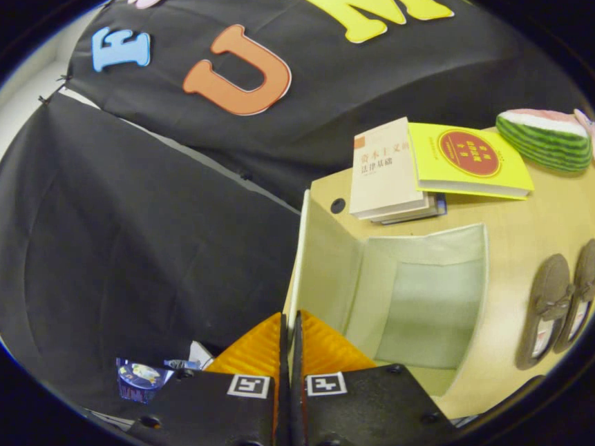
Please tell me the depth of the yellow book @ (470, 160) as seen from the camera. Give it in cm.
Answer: 30.6cm
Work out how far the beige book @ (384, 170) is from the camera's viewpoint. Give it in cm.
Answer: 45.0cm
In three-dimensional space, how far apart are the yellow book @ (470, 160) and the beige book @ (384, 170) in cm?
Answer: 20.0cm
